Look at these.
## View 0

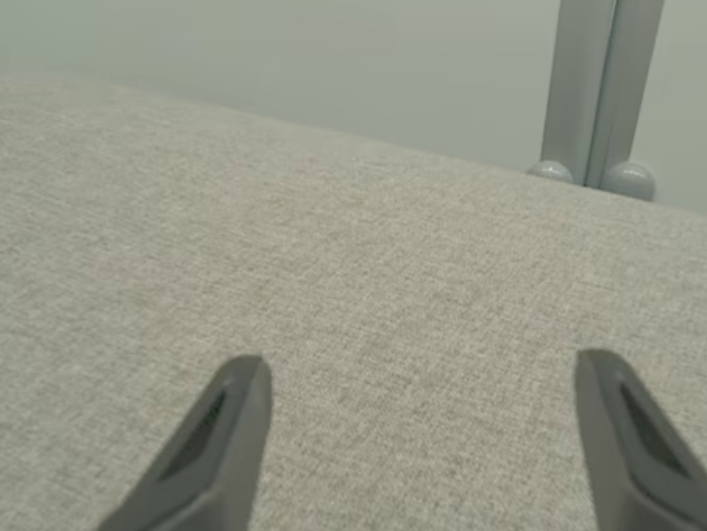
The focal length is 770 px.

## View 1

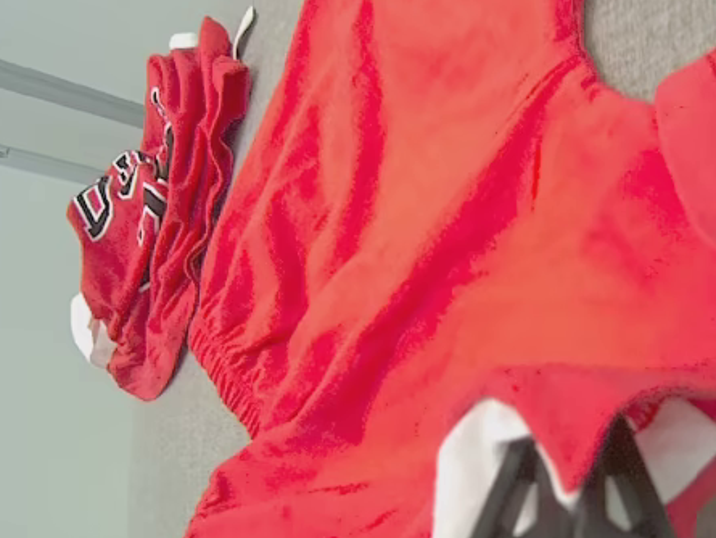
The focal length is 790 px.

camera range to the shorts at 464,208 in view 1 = 23.8 centimetres
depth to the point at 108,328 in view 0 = 18.8 centimetres
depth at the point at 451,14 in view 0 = 56.7 centimetres
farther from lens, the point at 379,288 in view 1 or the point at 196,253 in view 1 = the point at 196,253 in view 1
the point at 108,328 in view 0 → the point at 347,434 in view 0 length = 6.9 centimetres
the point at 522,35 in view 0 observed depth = 55.1 centimetres
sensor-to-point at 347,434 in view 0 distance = 15.6 centimetres
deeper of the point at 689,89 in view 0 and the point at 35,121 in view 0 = the point at 689,89 in view 0
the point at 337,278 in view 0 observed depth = 20.8 centimetres
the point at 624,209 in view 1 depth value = 18.7 centimetres
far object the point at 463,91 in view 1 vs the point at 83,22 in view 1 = the point at 83,22 in view 1
